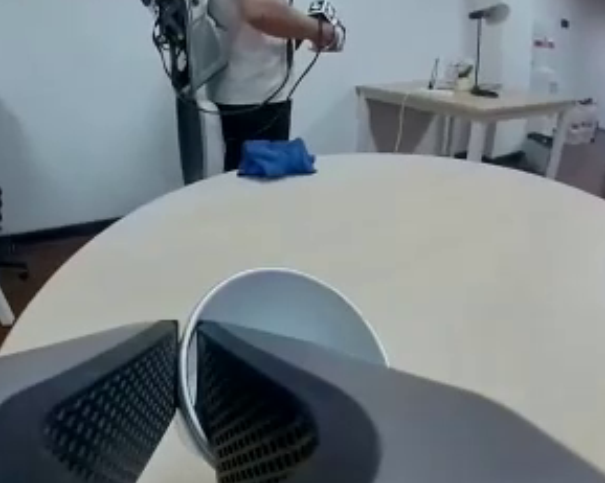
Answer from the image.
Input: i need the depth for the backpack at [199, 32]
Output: I'd estimate 0.734 meters.
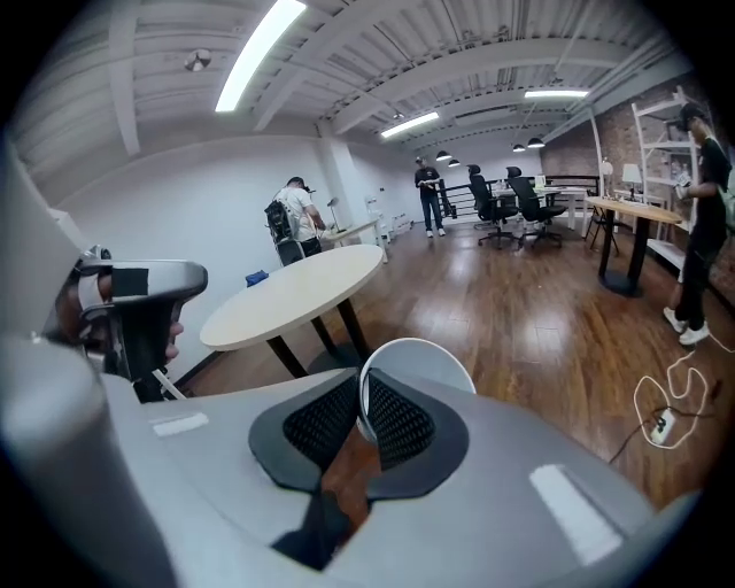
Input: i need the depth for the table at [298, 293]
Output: I'd estimate 0.583 meters.
